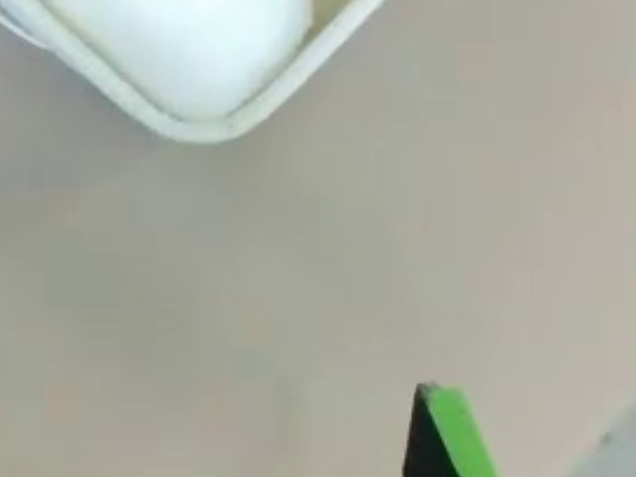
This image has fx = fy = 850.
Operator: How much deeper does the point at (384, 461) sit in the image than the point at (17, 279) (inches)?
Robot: 3.1
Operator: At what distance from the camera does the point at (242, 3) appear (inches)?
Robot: 11.4
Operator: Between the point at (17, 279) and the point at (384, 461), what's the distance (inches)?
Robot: 9.0
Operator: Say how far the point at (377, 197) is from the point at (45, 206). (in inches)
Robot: 6.6
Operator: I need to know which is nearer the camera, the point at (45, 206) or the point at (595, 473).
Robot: point at (45, 206)
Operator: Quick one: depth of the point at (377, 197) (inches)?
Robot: 17.2
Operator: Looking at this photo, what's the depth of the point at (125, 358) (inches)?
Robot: 16.5
